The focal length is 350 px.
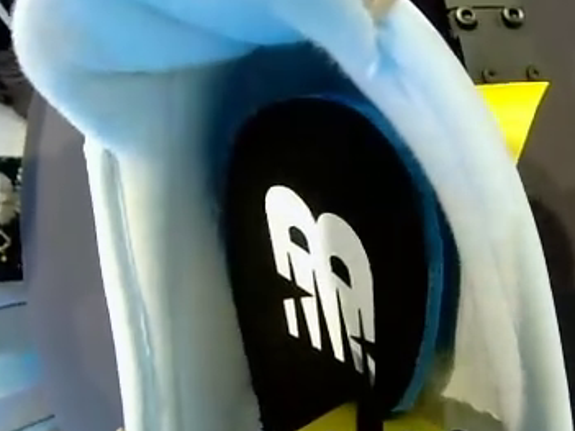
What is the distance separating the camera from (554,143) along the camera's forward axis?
0.096 metres

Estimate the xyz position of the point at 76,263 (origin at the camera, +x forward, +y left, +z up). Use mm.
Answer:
(232, 167, -27)

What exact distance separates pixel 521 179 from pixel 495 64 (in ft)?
0.189

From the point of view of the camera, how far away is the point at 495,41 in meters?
0.062

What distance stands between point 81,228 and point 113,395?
122 mm

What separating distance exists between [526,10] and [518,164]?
2.90 inches

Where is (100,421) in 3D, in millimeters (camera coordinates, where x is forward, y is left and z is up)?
(222, 170, -156)

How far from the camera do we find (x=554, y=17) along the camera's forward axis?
0.315 ft

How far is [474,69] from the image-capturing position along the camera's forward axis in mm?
64

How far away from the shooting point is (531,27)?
101 mm

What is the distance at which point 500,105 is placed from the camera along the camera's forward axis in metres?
0.064

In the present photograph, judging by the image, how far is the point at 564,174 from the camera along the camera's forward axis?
0.093m

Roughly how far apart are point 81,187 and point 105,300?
0.089 meters

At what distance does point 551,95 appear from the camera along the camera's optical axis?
0.097 metres

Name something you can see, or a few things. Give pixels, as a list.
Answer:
- insole [335,284]
